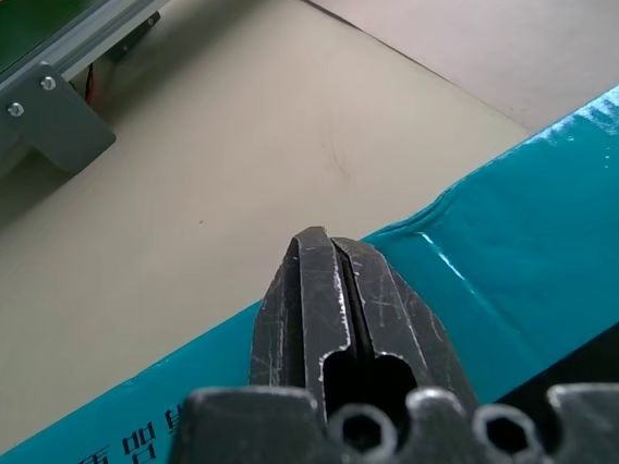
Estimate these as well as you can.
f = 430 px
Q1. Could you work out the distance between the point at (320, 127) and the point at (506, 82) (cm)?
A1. I'd say 10.4cm.

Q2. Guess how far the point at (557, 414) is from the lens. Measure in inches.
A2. It's about 2.1in away.

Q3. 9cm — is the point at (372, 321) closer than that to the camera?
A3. Yep.

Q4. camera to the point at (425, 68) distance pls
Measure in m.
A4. It's about 0.254m away.

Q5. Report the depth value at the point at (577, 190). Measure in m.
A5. Somewhere near 0.107m.

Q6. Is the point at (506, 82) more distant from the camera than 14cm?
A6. Yep.

